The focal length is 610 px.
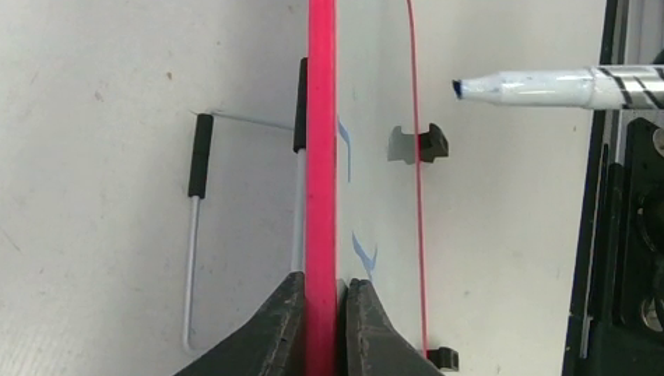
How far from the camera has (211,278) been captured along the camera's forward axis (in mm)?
362

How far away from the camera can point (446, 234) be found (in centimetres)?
43.7

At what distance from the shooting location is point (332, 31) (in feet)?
0.466

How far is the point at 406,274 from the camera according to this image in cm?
39.5

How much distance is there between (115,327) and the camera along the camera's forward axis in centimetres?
33.4

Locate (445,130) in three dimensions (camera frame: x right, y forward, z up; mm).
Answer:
(87, 464, 43)

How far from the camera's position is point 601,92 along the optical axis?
134 mm

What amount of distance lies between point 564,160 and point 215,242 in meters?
0.304

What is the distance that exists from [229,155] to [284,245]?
0.219 feet

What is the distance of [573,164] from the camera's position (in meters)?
0.509

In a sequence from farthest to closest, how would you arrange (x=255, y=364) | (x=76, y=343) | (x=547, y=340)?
(x=547, y=340) > (x=76, y=343) > (x=255, y=364)

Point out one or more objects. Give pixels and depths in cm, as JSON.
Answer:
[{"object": "marker", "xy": [572, 88], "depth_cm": 13.4}]

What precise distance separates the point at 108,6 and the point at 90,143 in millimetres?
93

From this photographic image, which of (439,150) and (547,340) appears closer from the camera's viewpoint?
(439,150)

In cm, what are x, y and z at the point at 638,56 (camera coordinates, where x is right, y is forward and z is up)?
(29.9, 58.6, 12.8)

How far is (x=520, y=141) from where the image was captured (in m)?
0.492

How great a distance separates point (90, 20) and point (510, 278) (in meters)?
0.338

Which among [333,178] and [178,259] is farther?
[178,259]
